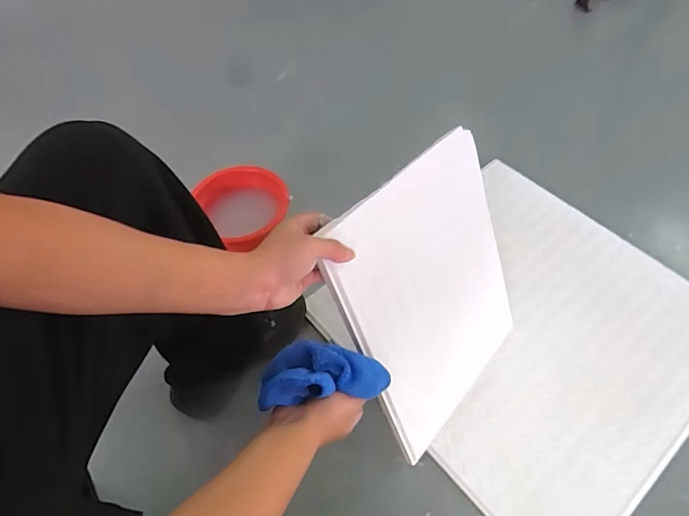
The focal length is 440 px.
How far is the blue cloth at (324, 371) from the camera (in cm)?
46.7
